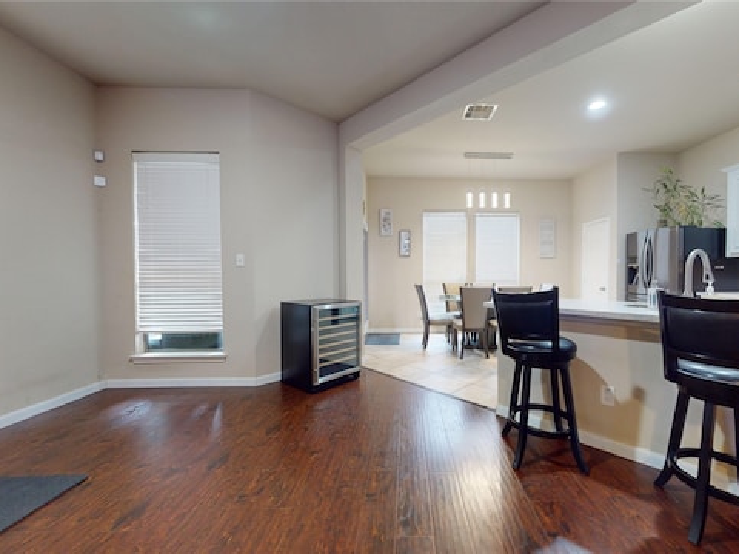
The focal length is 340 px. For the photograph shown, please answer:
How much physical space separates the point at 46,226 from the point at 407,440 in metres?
3.37

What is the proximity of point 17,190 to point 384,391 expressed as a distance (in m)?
3.32

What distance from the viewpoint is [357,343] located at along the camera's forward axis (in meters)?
3.80

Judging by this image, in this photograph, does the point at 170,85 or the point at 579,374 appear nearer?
the point at 579,374

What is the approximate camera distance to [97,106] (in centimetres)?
366

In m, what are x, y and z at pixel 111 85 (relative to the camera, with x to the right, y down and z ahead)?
(-2.38, -1.82, 3.63)

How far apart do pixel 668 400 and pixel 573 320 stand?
67 cm

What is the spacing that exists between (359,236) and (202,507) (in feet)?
10.0

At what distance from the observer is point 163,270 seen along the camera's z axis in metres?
3.72

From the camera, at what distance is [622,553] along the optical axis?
48.5 inches

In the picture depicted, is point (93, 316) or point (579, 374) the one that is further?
point (93, 316)

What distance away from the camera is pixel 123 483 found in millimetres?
2056

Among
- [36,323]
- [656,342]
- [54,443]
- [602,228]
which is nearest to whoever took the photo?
[656,342]

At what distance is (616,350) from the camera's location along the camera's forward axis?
1890 millimetres

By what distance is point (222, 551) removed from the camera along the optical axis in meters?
1.49

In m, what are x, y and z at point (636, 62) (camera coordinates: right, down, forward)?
(2.23, -1.78, 2.49)

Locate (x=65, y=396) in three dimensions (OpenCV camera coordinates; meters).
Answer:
(-2.55, 1.03, 3.35)

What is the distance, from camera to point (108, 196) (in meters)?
3.67

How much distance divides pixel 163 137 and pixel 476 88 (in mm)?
2989

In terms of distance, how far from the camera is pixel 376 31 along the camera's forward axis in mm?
2500

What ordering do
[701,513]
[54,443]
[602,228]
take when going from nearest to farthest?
[701,513] → [54,443] → [602,228]

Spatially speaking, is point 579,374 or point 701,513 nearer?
point 701,513

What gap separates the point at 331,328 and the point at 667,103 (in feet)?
13.8
